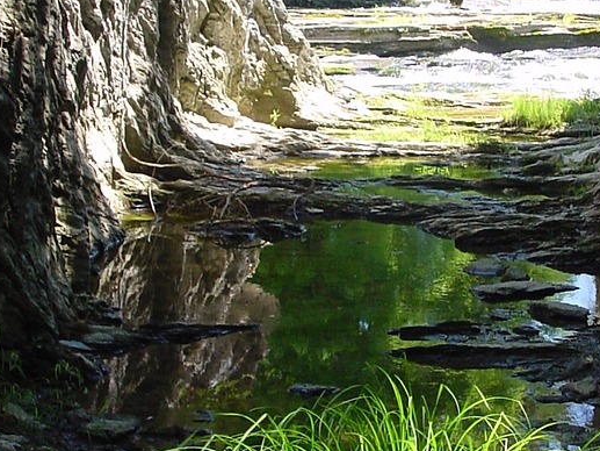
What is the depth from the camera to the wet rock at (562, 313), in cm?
770.9
